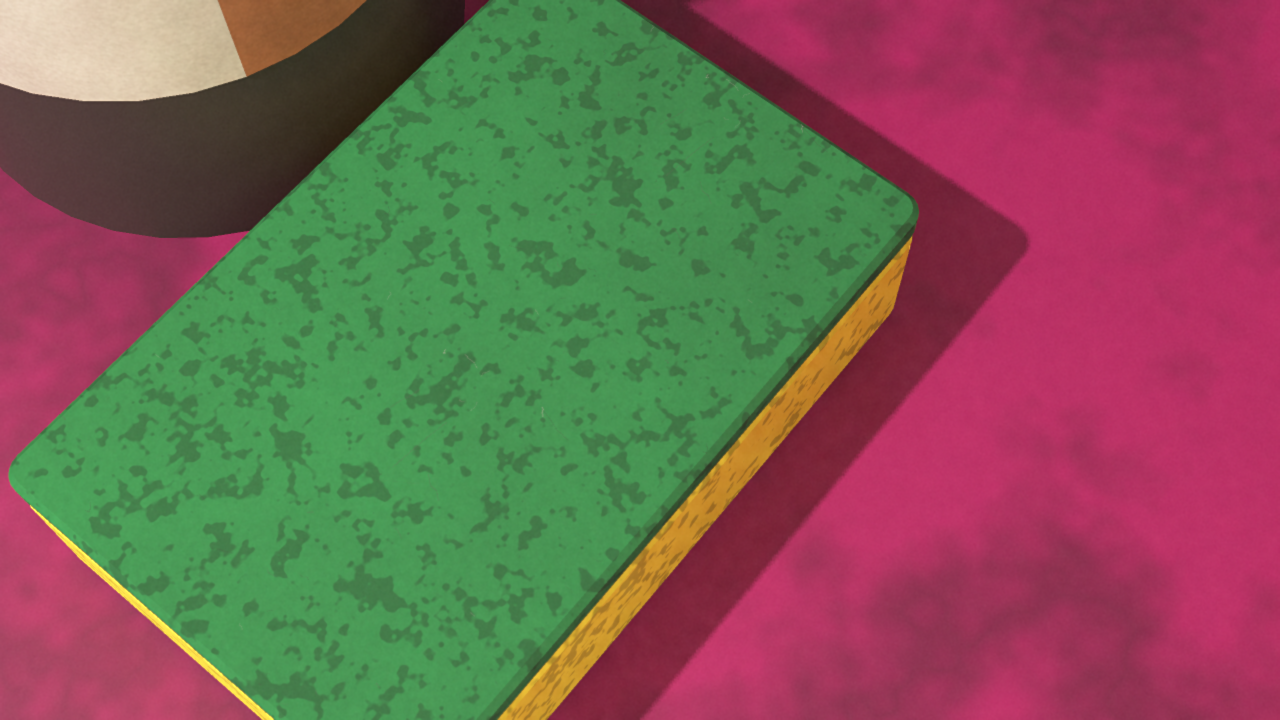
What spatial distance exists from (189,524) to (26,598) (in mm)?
45

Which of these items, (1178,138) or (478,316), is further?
(1178,138)

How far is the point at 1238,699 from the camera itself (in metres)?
0.248

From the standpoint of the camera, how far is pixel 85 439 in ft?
0.762

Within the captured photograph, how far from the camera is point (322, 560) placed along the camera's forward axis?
0.738ft

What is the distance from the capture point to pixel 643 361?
23.6 centimetres

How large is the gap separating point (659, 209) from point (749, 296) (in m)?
0.019

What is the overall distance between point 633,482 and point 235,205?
87 millimetres

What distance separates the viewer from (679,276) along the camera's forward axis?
24.2 cm

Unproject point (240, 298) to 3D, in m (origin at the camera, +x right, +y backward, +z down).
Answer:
(-0.055, -0.241, -0.009)

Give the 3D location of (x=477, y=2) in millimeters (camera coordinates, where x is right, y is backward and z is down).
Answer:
(-28, -300, -62)

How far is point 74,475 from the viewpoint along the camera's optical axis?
0.755 feet

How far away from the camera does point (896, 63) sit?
294 mm

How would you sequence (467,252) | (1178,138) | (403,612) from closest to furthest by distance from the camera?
1. (403,612)
2. (467,252)
3. (1178,138)

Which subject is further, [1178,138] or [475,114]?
[1178,138]

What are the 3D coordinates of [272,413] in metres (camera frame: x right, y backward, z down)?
(-0.049, -0.234, 0.007)

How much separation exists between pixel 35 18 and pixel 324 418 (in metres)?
0.064

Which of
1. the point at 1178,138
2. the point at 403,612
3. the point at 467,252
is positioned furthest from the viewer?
the point at 1178,138

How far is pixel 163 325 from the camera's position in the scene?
0.239 metres

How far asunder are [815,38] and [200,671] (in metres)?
0.144

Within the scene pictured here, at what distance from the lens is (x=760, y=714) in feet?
0.812

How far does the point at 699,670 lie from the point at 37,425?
10.9 centimetres
